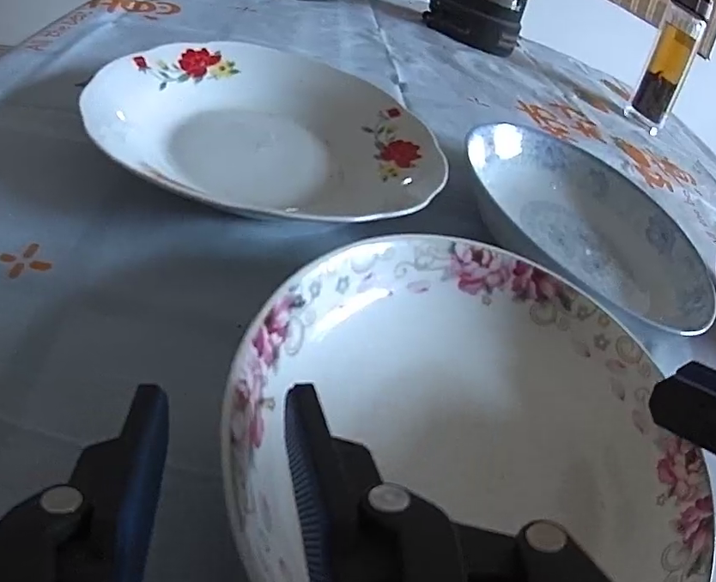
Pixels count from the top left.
pixel (48, 180) z-depth - 19.8 cm
distance camera to pixel (39, 433) - 12.4 cm
dist pixel (48, 180) to pixel (235, 411) - 15.4 cm
